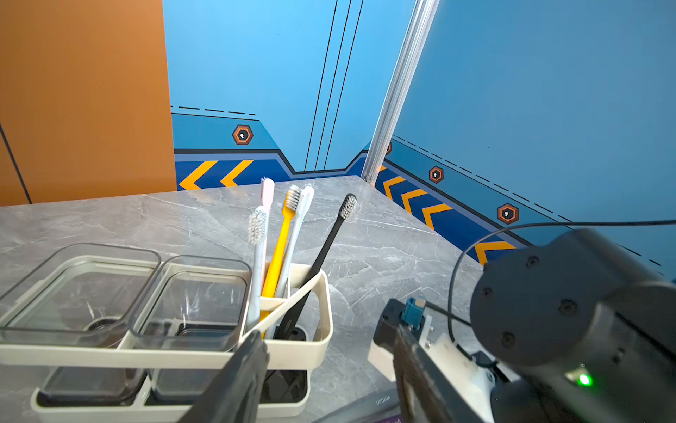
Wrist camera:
Input: Depth difference? the grey handle seen at (365, 404) vs. the toothbrush holder seen at (326, 293). I need it in cm. Number only.
Output: 3.5
Input: From this vantage point, how far off is the surface at (604, 330)? I need it in cm. Number only.
Output: 8.8
Input: 200cm: is the surface at (429, 109) farther than that from the camera? Write 1 for yes and 0 for no.
Output: 0
Input: Find out if the surface at (519, 158) is farther than 90cm from the camera
Write 1 for yes and 0 for no.
Output: 0
Input: Check whether the surface at (360, 322) lies at a greater depth than the surface at (252, 102). Write 1 for yes and 0 for no.
Output: 0
Input: Which would the camera see as farther away: the surface at (529, 292) or the surface at (586, 308)?
Output: surface at (529, 292)
Input: What distance separates the surface at (604, 330) from the toothbrush holder seen at (326, 293)? I need it in cm. Number only.
Output: 17.5
